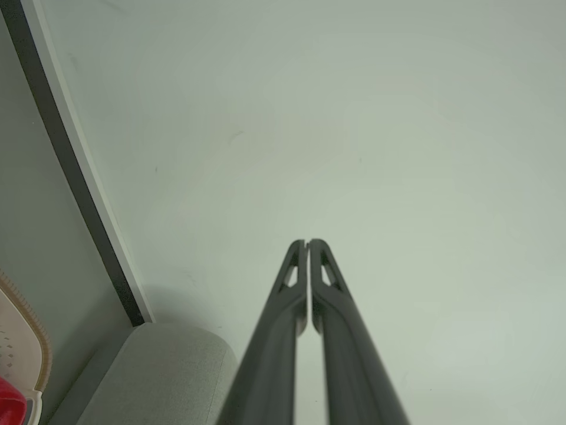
the basket at (x=12, y=307)-to-seat at (x=158, y=378) depth gap (cm) ... 20.4
range delta the point at (x=327, y=195) minus the wall at (x=395, y=118) (cm) ... 8.5
estimated 3D distance, the wall at (x=395, y=118) to the seat at (x=158, y=378) (cm) ... 68.2
estimated depth of the point at (x=52, y=288) (cm) ... 58.9
the point at (x=65, y=337) camera depth (cm) ... 61.3
